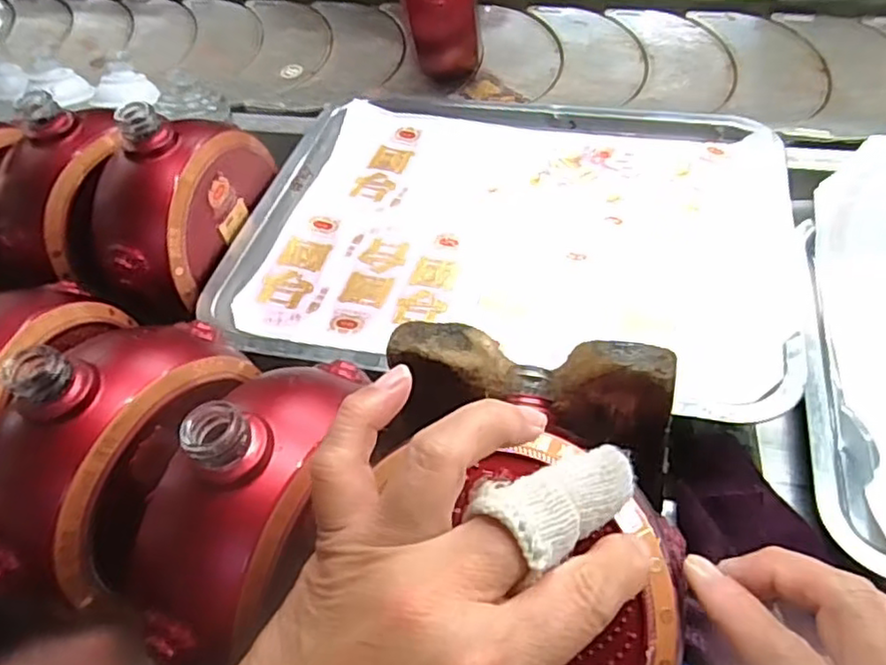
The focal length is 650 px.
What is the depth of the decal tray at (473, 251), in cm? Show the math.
Edges: (245, 223), (813, 305)
Actual span ≈ 38.2 cm
Apparent span = √((813 − 245)² + (305 − 223)²) = 574 px
Depth = focal length × actual span / apparent span = 650 × 38.2 / 574 = 43.3 cm
